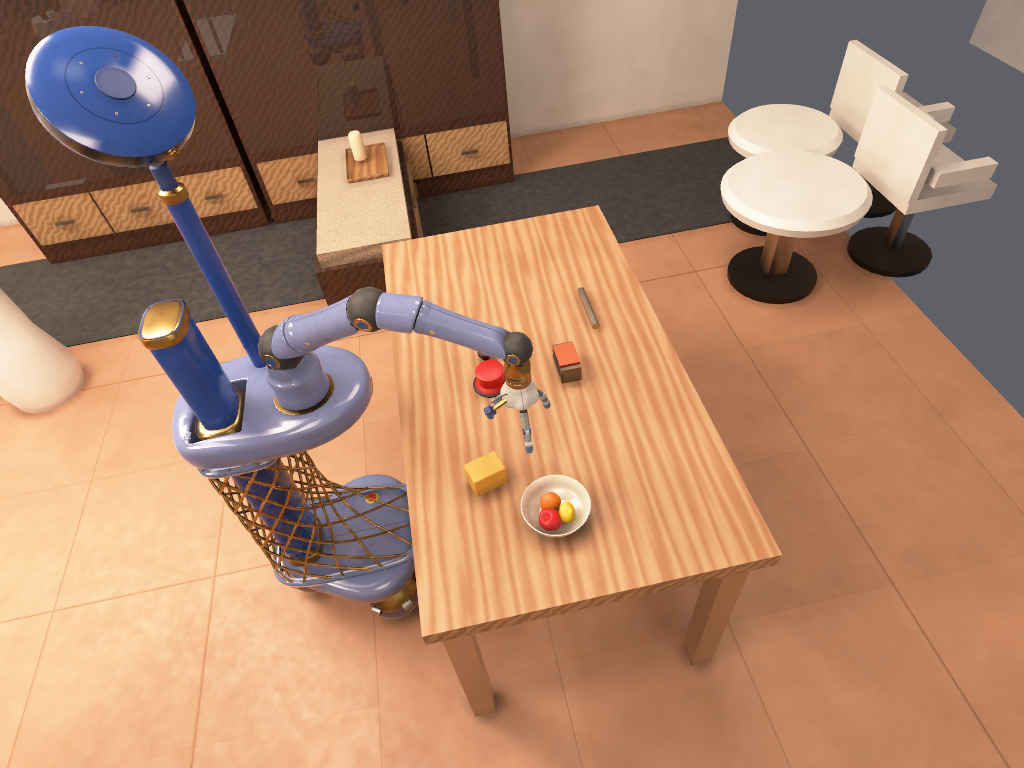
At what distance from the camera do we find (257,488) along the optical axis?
72.87 inches

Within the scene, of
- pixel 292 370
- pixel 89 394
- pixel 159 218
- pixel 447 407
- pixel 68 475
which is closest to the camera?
pixel 292 370

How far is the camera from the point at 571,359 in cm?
186.8

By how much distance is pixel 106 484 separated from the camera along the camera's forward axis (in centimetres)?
281.3

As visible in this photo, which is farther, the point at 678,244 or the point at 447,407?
the point at 678,244

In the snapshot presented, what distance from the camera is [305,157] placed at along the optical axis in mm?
3772

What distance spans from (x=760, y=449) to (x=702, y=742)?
1161 millimetres

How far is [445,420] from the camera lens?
1.84 meters

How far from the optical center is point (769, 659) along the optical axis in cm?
211.6

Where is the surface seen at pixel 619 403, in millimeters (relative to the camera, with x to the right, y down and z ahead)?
(304, 55, 1827)

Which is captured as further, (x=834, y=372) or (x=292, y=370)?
(x=834, y=372)

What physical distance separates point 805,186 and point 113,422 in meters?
3.40

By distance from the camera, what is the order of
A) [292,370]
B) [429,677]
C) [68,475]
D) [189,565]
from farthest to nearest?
[68,475], [189,565], [429,677], [292,370]

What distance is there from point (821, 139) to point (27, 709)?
4062 millimetres

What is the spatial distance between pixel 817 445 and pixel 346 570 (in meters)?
1.91

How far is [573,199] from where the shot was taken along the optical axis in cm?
397.3

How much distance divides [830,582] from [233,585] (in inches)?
85.75

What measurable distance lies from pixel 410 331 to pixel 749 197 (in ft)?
7.07

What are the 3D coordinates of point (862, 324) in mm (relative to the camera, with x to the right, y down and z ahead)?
(1672, -284, 3087)

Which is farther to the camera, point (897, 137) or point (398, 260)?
point (897, 137)

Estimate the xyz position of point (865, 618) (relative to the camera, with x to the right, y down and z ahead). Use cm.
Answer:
(119.0, 78.9, 217.8)

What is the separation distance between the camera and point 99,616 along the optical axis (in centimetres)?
240.6

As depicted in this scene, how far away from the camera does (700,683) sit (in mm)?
2084
